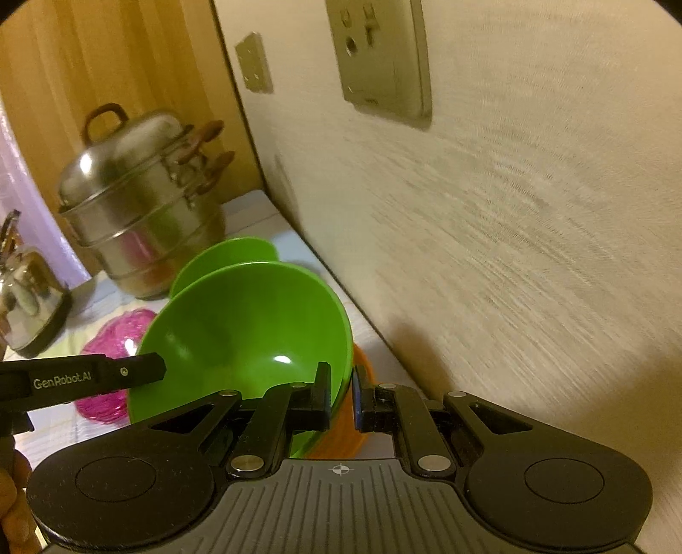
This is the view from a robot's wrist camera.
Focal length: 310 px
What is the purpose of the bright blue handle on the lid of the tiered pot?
The handle on the lid of the tiered pot is brown, not bright blue, and it serves for lifting the lid.
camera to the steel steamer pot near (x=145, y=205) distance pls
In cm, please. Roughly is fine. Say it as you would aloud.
thirty-nine centimetres
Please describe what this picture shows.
A black gripper is positioned at a green bowl on a table beside a pale wall, with another green bowl, pink and orange items, a tiered metal pot and a metal kettle nearby.
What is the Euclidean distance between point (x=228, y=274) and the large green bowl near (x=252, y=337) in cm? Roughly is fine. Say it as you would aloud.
five centimetres
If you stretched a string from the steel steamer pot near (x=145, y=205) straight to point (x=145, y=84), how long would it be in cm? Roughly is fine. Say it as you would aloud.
thirty-three centimetres
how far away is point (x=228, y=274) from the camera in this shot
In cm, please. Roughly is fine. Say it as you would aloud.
nineteen centimetres
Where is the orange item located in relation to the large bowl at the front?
The orange item is partly hidden behind the large bowl, on the side nearest the wall.
